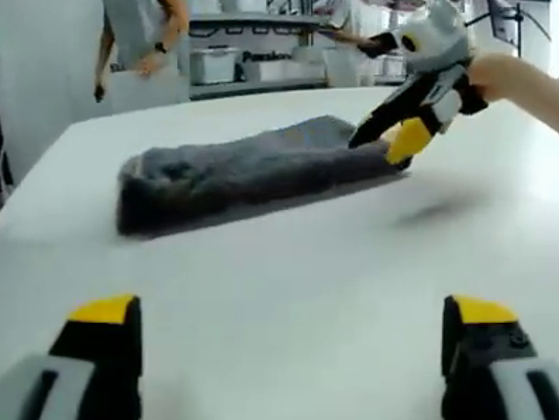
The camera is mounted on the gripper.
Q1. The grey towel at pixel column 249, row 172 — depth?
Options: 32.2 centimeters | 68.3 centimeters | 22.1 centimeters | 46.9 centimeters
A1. 32.2 centimeters

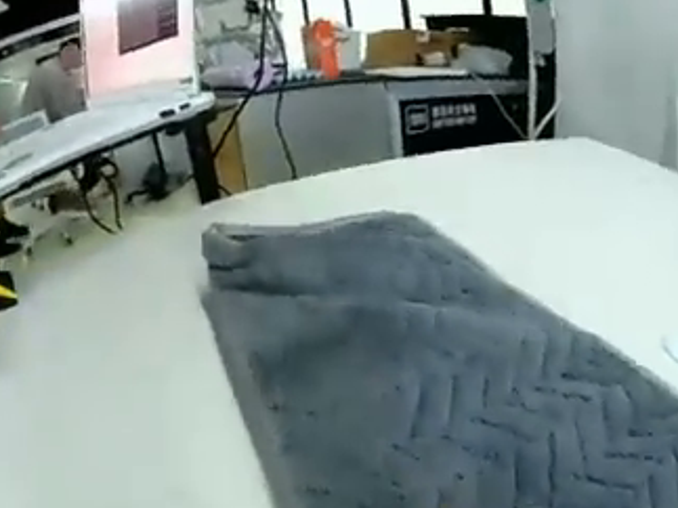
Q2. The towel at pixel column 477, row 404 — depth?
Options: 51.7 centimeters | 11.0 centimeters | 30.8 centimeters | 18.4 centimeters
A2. 18.4 centimeters

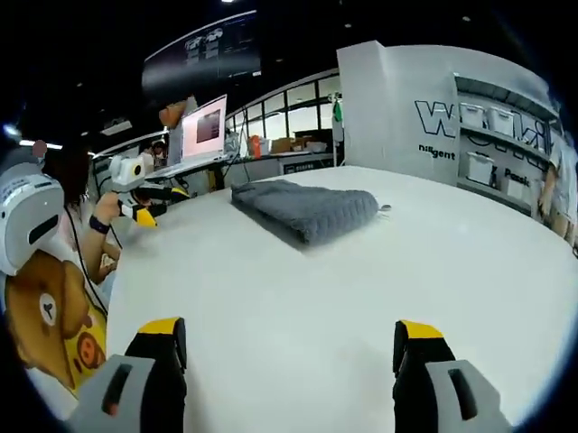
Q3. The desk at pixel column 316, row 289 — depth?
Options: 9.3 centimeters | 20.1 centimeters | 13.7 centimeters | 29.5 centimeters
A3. 20.1 centimeters

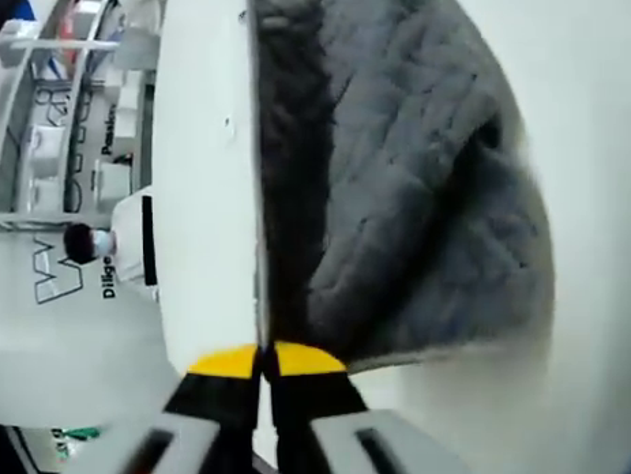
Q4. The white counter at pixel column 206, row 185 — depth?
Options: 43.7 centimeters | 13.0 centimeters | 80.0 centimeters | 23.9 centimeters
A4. 43.7 centimeters

